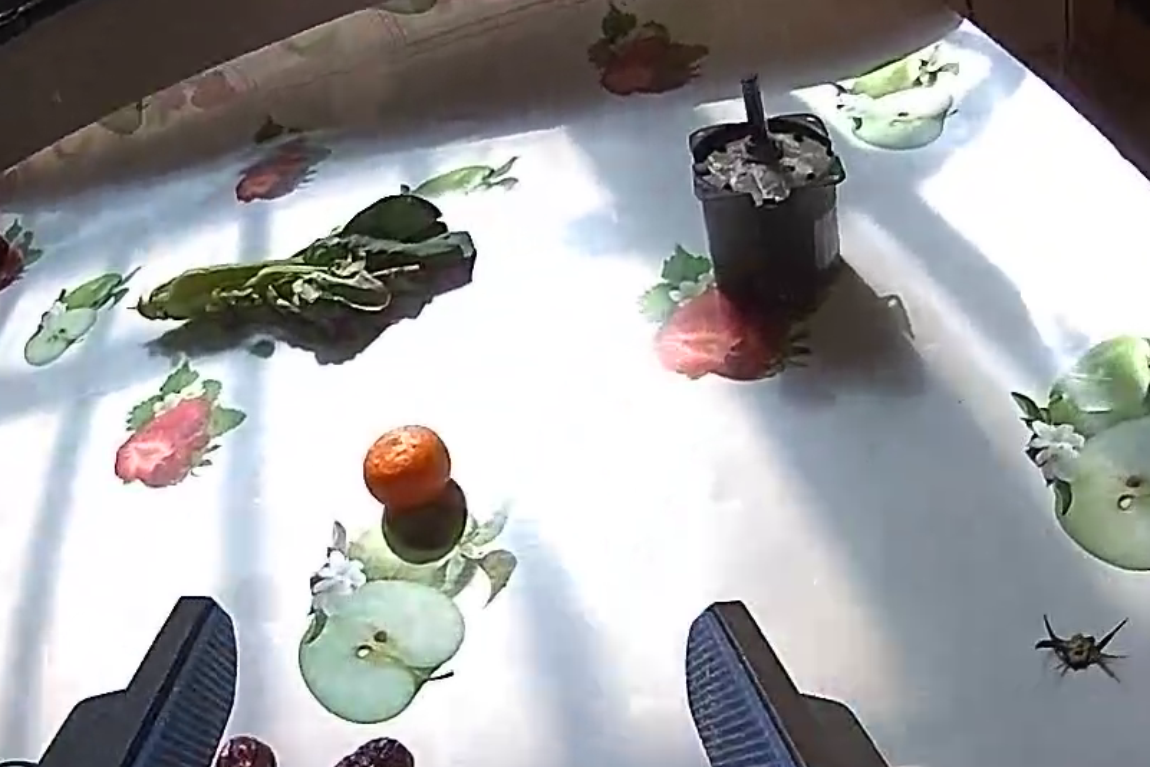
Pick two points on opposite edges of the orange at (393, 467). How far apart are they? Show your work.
Actual size ≈ 3.2 cm
Endpoints: (362, 467), (450, 467)
Size in pixels = 450 - 362 = 88 px
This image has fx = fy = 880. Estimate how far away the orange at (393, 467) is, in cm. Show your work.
Depth = focal length · actual size / size in pixels = 880 · 3.2 / 88 = 32.0 cm
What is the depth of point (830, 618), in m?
0.241
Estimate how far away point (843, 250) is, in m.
0.356
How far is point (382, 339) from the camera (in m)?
0.414
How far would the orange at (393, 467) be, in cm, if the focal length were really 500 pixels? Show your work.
Depth = focal length · actual size / size in pixels = 500 · 3.2 / 88 = 18.2 cm
